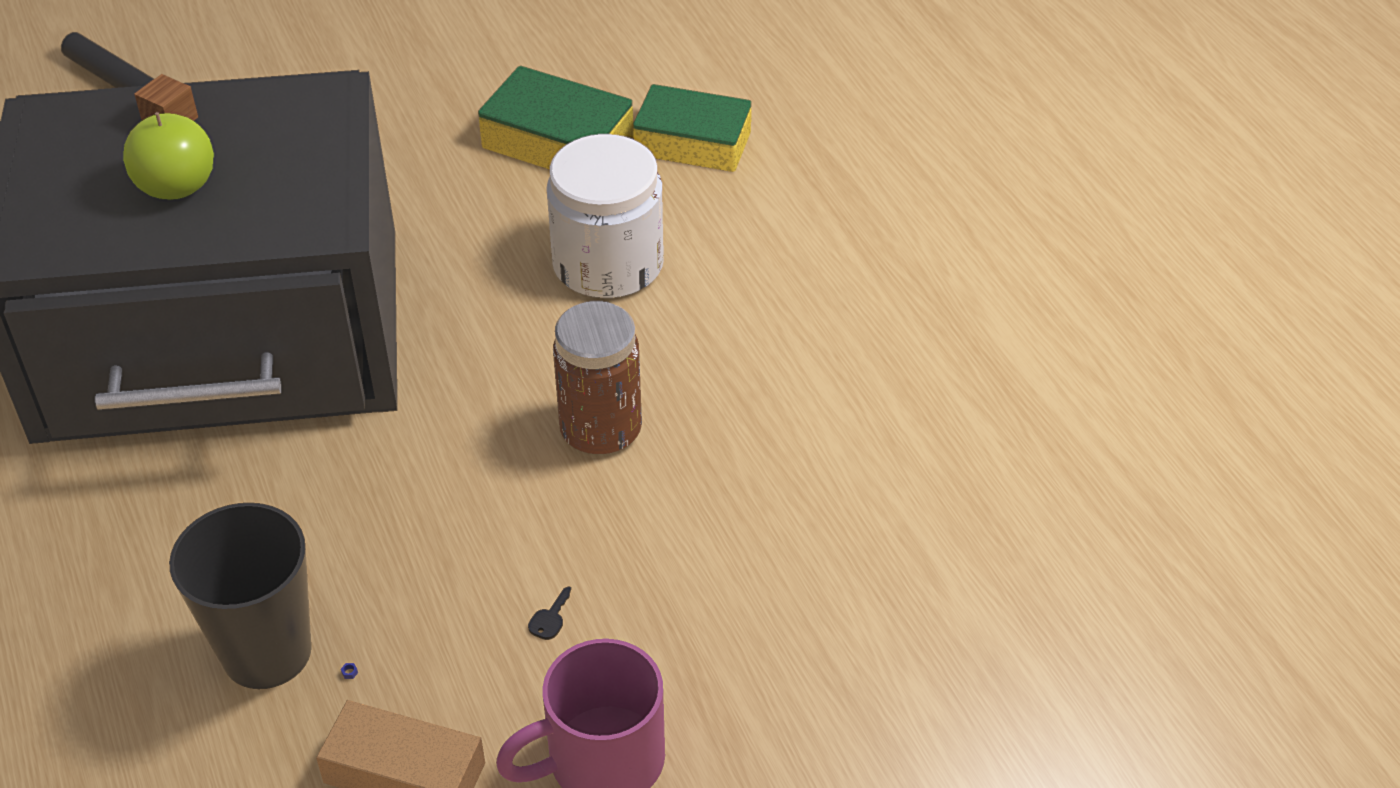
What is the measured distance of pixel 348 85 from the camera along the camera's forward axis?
1.396 meters

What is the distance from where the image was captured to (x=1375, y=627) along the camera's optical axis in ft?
4.105

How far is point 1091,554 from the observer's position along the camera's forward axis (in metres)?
1.294

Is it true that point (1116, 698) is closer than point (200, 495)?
Yes

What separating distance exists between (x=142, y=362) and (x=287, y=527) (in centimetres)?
20.4

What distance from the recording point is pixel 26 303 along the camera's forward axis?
4.135ft

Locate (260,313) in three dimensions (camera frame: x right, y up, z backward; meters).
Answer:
(-0.305, 0.056, -1.284)

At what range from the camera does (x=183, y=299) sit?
1266 mm

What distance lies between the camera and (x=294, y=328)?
1.299m

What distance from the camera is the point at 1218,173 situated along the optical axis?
5.160ft

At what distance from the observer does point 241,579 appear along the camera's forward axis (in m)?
1.227

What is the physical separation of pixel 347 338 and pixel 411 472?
0.361 feet

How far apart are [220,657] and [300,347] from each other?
23.5 centimetres

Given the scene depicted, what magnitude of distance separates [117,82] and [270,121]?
0.340 meters

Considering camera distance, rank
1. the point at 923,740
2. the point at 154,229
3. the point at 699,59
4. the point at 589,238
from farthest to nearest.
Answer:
the point at 699,59, the point at 589,238, the point at 154,229, the point at 923,740

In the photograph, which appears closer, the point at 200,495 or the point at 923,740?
the point at 923,740

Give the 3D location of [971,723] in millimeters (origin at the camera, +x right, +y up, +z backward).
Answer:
(176, -214, -1200)
